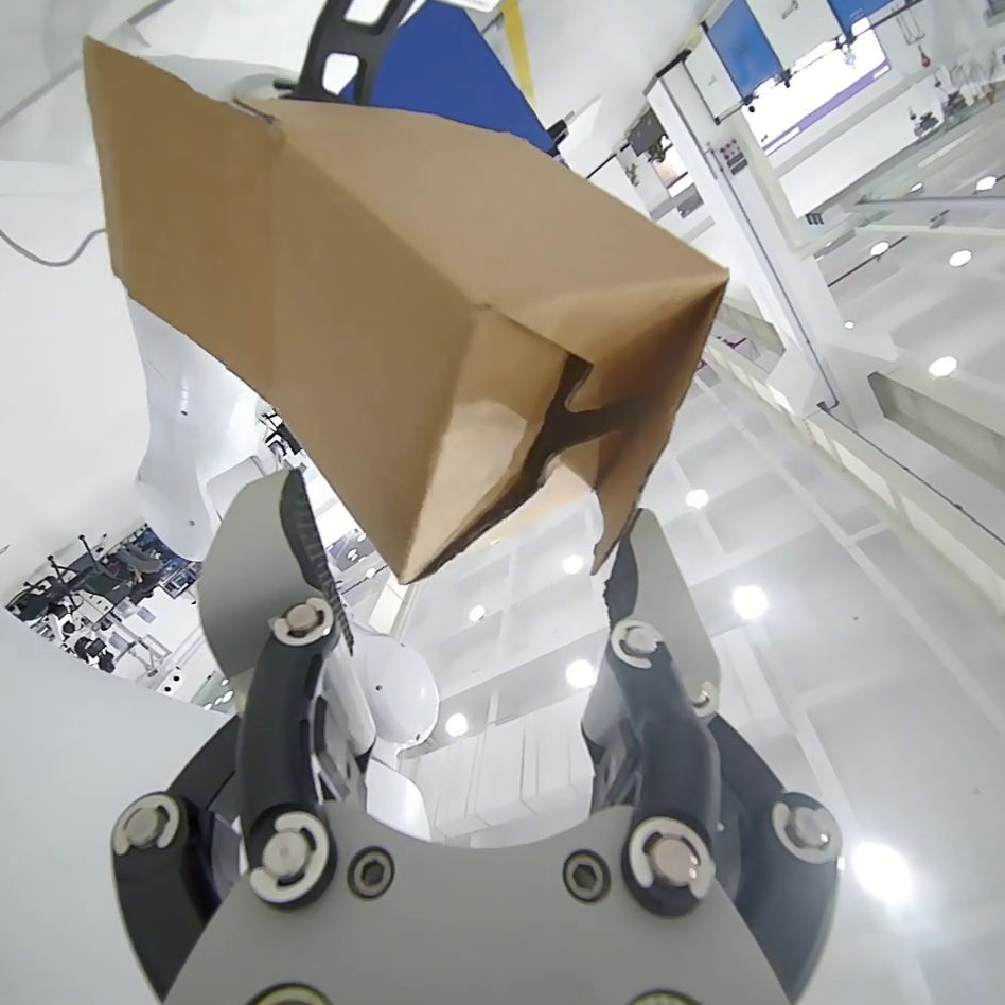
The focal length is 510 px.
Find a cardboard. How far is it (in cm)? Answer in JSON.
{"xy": [466, 331], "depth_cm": 8.7}
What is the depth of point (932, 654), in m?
3.866
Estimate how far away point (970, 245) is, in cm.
527.4
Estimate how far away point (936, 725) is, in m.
3.527
